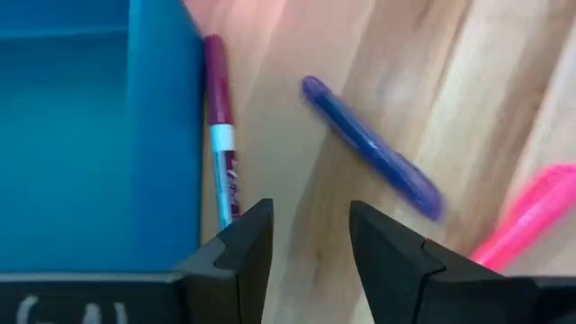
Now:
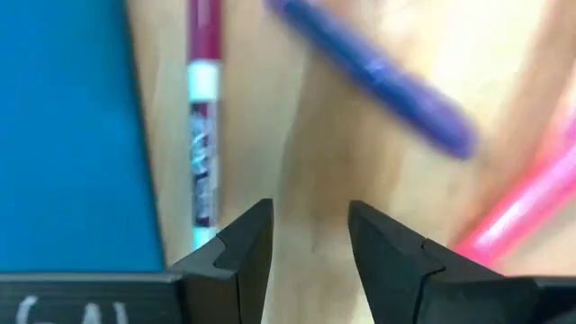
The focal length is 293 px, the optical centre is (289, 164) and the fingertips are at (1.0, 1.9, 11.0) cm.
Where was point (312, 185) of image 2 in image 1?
[319, 231]
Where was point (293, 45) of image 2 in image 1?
[316, 125]
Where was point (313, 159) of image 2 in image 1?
[322, 211]
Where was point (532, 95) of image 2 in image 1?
[489, 180]
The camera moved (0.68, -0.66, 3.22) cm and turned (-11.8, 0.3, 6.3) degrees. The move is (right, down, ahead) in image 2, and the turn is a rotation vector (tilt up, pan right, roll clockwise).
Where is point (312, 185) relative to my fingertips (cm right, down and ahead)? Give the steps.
Match in image 1: (319, 231)
Lens distortion: small
With the camera's turn undone = (319, 231) rotated by (11.8, -0.3, -6.3) degrees = (320, 166)
Disparity in y = 166 - 185 = -19 px
Pixels from centre = 166 - 164 = 2 px
Depth = (focal length × move down - pixels from centre × move ahead) / disparity = (293 × (-0.66) - 2 × 3.22) / (-19) = (-193.38 - 6.44) / (-19) = -199.82 / (-19) = 10.5 cm
Right of the camera = (x - centre x) × depth / focal length = (312 - 289) × 10.5 / 293 = 0.8 cm
Down from the camera = (y - centre y) × depth / focal length = (185 - 164) × 10.5 / 293 = 0.8 cm
Offset = (right, down, depth) - fingertips = (0.8, 0.8, 10.5) - (1.0, 1.9, 11.0) = (-0.2, -1.1, -0.5) cm
Would the fingertips close on that exact spot? maybe
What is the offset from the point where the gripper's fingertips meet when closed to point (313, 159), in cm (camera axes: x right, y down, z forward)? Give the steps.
Match in image 1: (322, 211)
Lens distortion: small
With the camera's turn undone = (322, 211) rotated by (11.8, -0.3, -6.3) degrees = (322, 147)
Disparity in y = 147 - 159 = -12 px
Pixels from centre = 147 - 164 = -17 px
Depth = (focal length × move down - pixels from centre × move ahead) / disparity = (293 × (-0.66) - (-17) × 3.22) / (-12) = (-193.38 - (-54.74)) / (-12) = -138.64 / (-12) = 11.6 cm
Right of the camera = (x - centre x) × depth / focal length = (313 - 289) × 11.6 / 293 = 1.0 cm
Down from the camera = (y - centre y) × depth / focal length = (159 - 164) × 11.6 / 293 = -0.2 cm
Offset = (right, down, depth) - fingertips = (1.0, -0.2, 11.6) - (1.0, 1.9, 11.0) = (0.0, -2.1, 0.6) cm
Would the fingertips close on that exact spot? maybe
